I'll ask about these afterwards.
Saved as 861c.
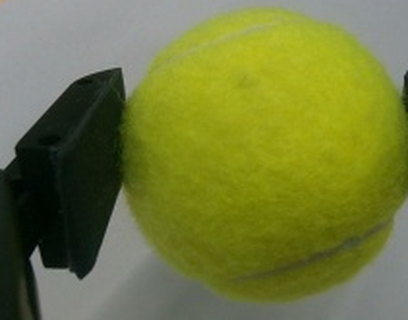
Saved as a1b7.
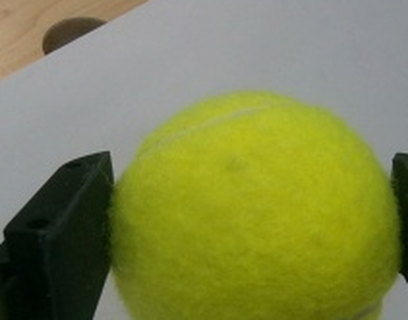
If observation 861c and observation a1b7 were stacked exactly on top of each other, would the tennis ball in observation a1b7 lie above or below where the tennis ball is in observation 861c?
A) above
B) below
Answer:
B
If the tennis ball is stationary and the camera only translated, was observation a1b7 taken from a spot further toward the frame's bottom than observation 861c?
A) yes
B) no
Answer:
B
